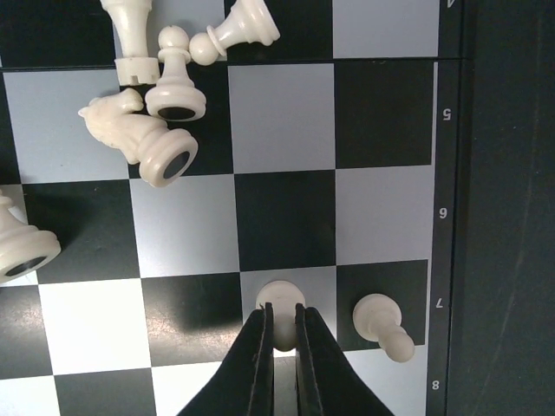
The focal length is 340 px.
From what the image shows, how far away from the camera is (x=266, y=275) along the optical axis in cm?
11.0

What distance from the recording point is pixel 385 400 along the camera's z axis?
121 mm

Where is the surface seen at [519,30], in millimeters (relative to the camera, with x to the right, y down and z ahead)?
(87, -63, 119)

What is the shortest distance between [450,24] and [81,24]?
0.108 metres

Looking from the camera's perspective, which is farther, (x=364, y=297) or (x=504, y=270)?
(x=504, y=270)

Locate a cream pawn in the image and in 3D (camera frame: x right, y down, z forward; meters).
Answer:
(279, 297), at (0.002, 0.028, 0.105)

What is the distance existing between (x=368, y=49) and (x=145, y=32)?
0.208ft

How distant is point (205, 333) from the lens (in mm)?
112

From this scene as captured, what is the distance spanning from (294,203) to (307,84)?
0.036 meters

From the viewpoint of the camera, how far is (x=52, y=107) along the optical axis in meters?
0.097

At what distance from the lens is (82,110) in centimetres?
9.3

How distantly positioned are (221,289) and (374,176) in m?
0.061

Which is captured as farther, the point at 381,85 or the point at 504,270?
the point at 504,270

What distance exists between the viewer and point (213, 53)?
9.2 cm

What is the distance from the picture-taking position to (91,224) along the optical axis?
0.339 ft

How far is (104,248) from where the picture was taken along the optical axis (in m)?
0.105

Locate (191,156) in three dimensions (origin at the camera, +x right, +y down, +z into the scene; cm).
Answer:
(-2.4, -1.5, 9.7)

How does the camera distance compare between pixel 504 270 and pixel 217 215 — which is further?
pixel 504 270
